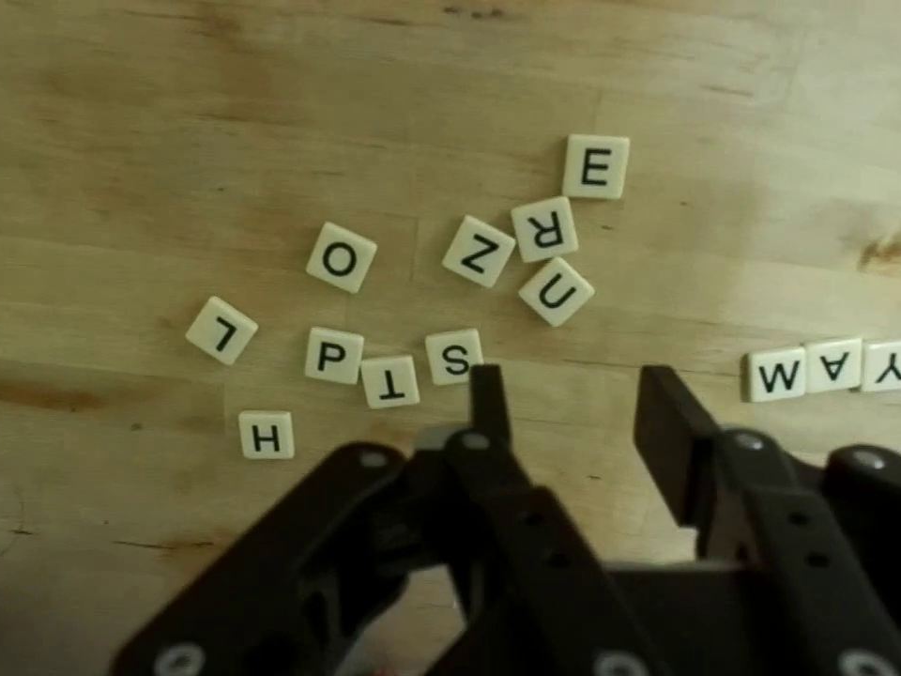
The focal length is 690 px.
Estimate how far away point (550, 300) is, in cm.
23.0
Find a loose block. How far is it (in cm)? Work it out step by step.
Position in the image: (455, 357)
Edges: (429, 361), (482, 353)
Apparent size = √((482 - 429)² + (361 - 353)²) = 54 px
Real size ≈ 1.9 cm
Distance from the camera = focal length · real size / apparent size = 690 · 1.9 / 54 = 24.3 cm
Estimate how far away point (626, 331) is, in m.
0.239
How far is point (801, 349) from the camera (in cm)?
23.8
